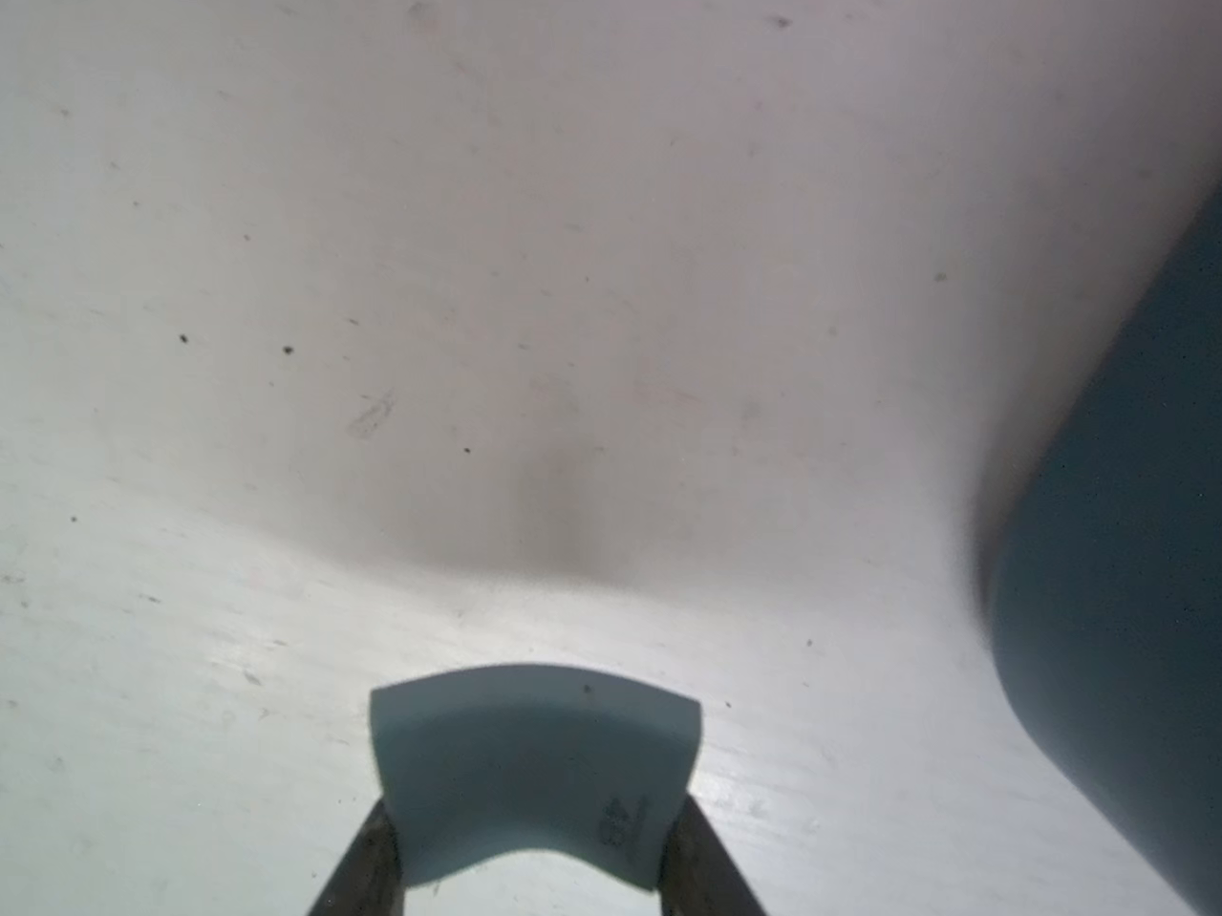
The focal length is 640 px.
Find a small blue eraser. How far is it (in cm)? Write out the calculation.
Location: (520, 755)
Endpoints: (379, 773), (688, 777)
Apparent size = sqrt((688 - 379)^2 + (777 - 773)^2) = 309 px
Real size ≈ 4.2 cm
Distance = focal length * real size / apparent size = 640 * 4.2 / 309 = 8.7 cm
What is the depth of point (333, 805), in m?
0.133
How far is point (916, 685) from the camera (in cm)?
12.6
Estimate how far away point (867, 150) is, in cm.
10.4
